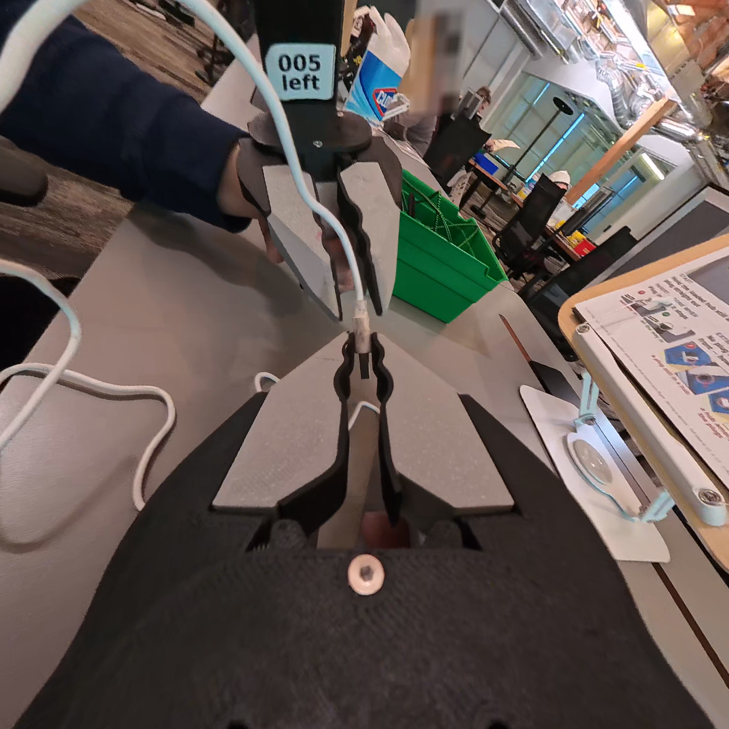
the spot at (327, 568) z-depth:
5.0 cm
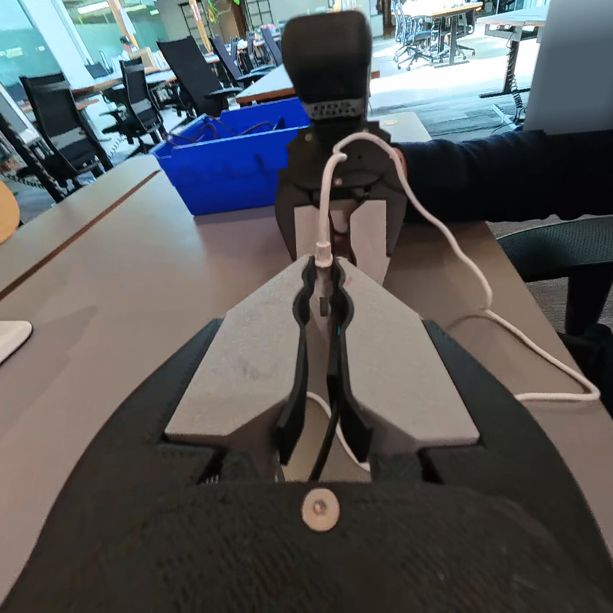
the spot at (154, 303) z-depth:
34.5 cm
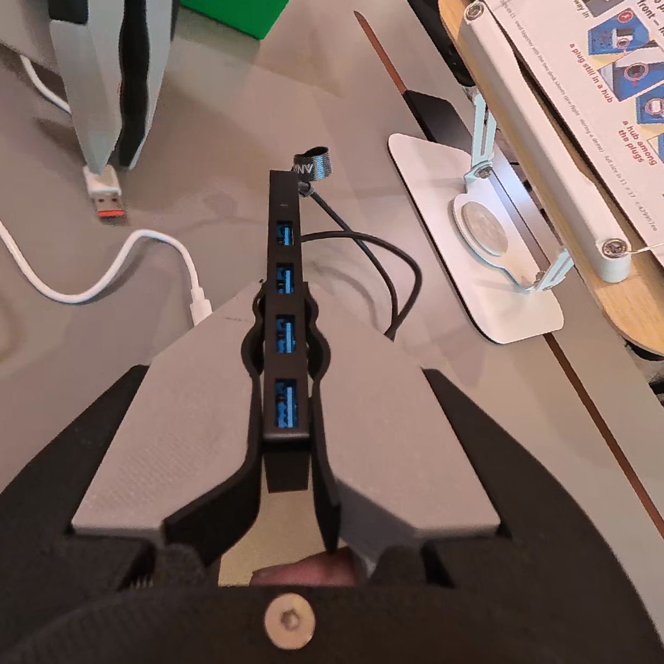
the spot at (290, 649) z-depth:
4.8 cm
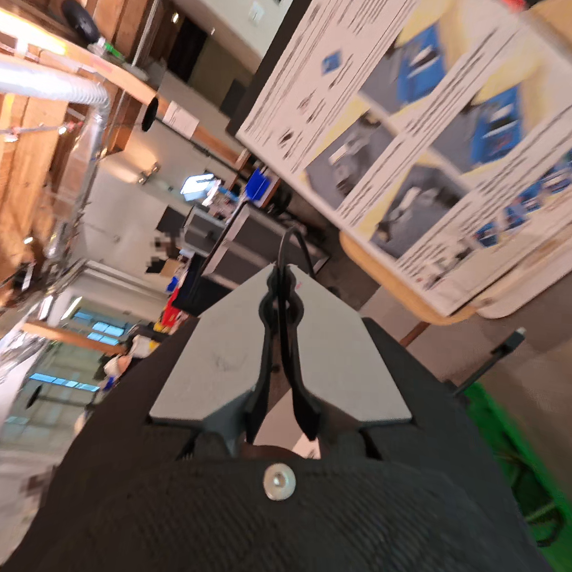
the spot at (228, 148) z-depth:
446.8 cm
